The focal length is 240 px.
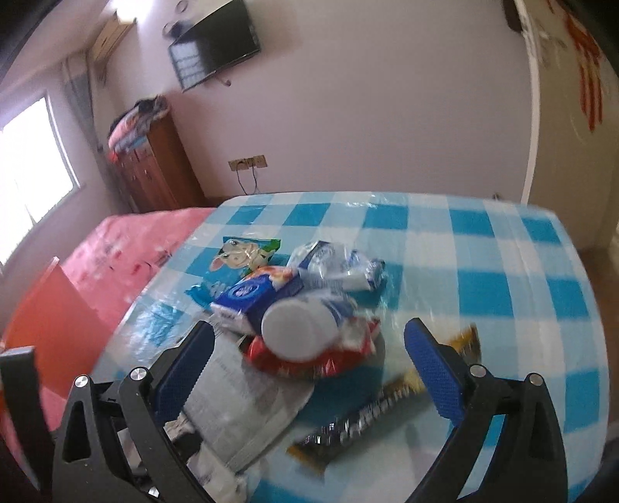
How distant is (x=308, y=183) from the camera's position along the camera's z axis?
1545mm

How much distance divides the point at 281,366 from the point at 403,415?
94mm

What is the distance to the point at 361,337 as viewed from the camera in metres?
0.13

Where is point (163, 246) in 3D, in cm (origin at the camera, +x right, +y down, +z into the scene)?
(-44.8, -3.0, 61.6)

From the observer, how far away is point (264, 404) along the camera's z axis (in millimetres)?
144

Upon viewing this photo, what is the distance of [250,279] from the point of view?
210 mm

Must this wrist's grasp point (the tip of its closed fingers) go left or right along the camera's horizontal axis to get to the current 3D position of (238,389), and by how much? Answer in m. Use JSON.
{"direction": "left", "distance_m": 0.056}

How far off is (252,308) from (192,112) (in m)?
1.91

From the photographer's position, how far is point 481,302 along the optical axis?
0.17 meters

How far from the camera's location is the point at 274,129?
1335 millimetres

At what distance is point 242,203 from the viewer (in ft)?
1.38

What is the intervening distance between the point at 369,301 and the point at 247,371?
0.12 meters

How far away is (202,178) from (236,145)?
576 millimetres

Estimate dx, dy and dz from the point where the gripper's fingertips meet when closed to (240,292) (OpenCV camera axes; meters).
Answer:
(-0.063, -0.005, 0.066)

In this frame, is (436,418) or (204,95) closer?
(436,418)

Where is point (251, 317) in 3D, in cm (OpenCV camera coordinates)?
(-4.6, 4.7, 17.3)

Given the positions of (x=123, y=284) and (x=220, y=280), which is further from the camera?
(x=123, y=284)

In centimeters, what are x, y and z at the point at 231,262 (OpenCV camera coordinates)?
(-8.8, 0.7, 24.8)

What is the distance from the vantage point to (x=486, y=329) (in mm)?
155

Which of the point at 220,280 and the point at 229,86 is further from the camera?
the point at 229,86

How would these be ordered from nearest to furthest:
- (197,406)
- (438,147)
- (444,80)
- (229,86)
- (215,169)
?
(197,406), (444,80), (438,147), (229,86), (215,169)

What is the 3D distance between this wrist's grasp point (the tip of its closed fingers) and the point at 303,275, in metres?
0.10

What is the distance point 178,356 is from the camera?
0.07m

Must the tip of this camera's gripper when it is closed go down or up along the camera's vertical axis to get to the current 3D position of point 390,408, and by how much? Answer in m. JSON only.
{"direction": "down", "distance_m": 0.071}

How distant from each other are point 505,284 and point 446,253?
2.94 inches

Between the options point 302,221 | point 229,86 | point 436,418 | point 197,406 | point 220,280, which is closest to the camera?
point 436,418

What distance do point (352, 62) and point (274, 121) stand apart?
24.11 inches
